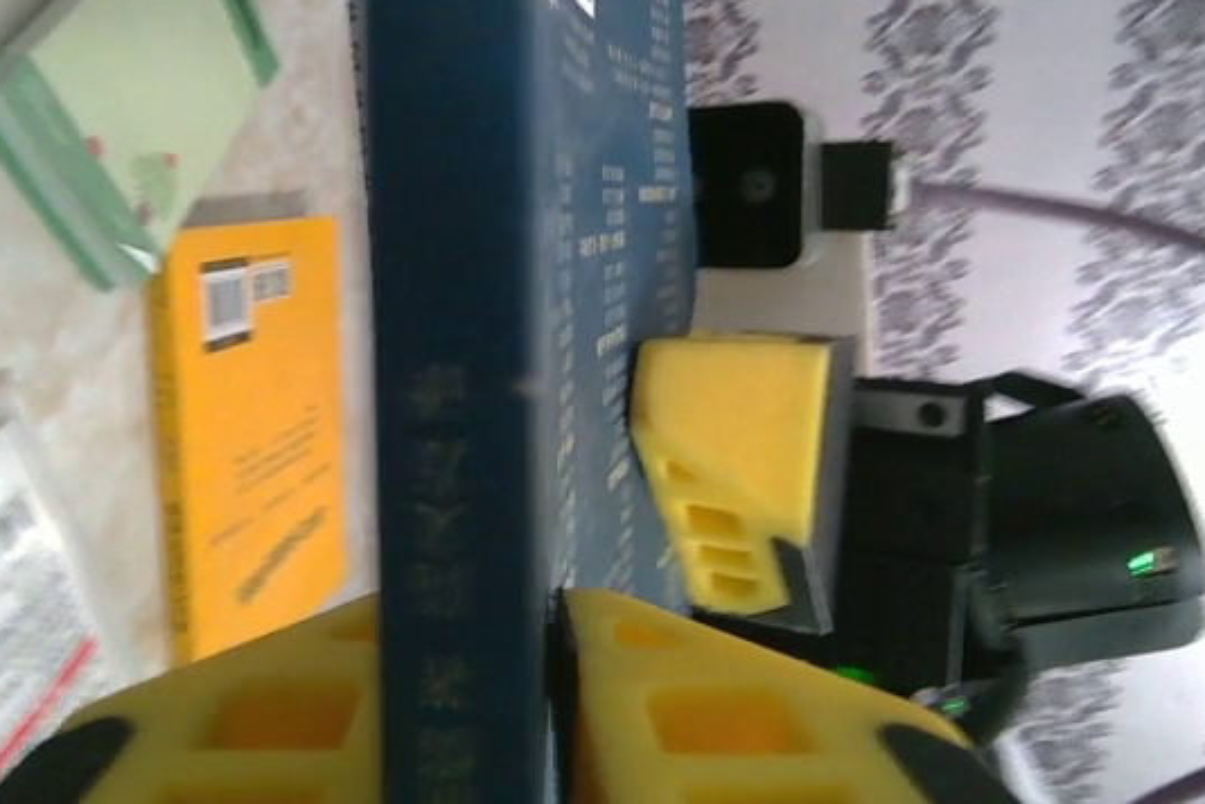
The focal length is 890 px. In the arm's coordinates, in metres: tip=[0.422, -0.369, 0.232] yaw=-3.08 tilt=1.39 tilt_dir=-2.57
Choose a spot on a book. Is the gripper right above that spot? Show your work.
Book: pixel (113, 105)
Going straight down, the gripper lands: left of the picture
Offset right in the picture ≈ 0.180 m
Offset up in the picture ≈ 0.115 m
Picture right, in the arm's axes = (cos(yaw), sin(yaw)) = (cos(-3.08), sin(-3.08)) = (-0.998, -0.062)
Picture up, in the arm's axes = (-sin(yaw), cos(yaw)) = (0.062, -0.998)
Move = offset right * picture right + offset up * picture up = 0.180 * (-0.998, -0.062) + 0.115 * (0.062, -0.998) = (-0.173, -0.126) m
Target = tip + move = (0.422, -0.369) + (-0.173, -0.126) = (0.249, -0.495) m
Distance to move = sqrt((-0.173)^2 + (-0.126)^2) = 0.214 m
Lined up (within 0.02 m)? 0.214 >= 0.02, so no
